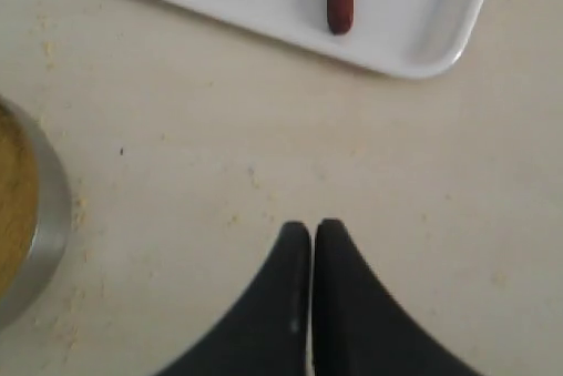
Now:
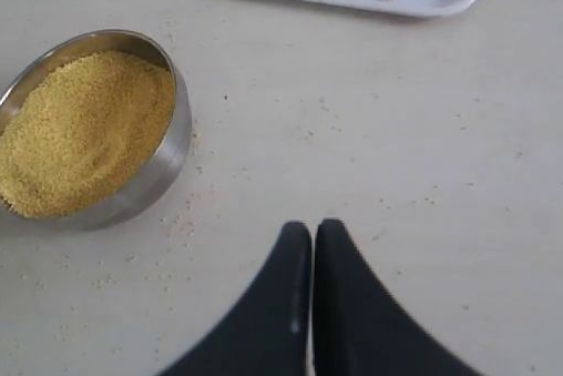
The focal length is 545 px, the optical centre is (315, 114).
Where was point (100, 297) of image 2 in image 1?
out of view
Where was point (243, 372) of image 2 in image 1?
on the gripper
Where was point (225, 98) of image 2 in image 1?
[121, 152]
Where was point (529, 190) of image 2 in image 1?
[498, 330]
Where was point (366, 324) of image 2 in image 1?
on the gripper
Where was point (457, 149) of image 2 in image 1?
[416, 263]
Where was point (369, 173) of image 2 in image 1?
hidden
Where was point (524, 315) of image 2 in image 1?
out of view
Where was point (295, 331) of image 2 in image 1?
on the gripper
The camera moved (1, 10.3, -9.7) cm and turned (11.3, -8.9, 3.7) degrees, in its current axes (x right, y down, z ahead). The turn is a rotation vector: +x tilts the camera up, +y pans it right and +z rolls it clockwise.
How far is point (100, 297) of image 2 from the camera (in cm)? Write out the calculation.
Same point in image 1: out of view, so can't triangulate
Depth by eye ≈ 35.8 cm
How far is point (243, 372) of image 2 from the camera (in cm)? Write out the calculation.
Same point in image 1: it moves with the camera, so can't triangulate
Depth by eye ≈ 6.5 cm
